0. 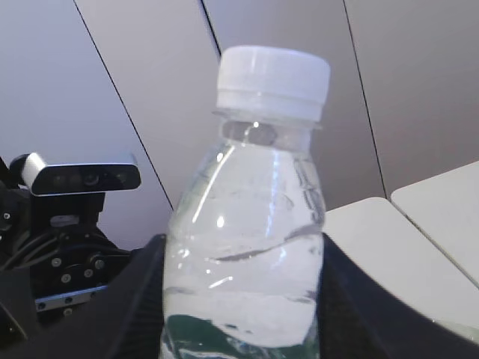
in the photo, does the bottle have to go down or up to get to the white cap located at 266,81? up
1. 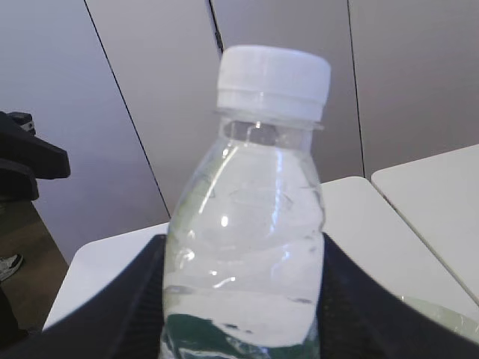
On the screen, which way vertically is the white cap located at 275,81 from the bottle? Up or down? up
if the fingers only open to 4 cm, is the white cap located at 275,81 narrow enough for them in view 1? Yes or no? yes
